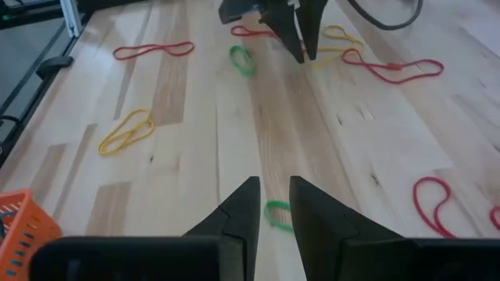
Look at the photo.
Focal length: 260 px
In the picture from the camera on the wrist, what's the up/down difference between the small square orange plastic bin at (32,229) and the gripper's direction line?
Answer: Down 3.3 inches
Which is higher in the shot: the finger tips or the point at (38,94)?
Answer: The point at (38,94)
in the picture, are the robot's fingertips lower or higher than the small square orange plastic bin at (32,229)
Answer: Higher
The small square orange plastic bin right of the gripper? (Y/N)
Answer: N
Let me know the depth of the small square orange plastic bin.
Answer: About 8.2 inches
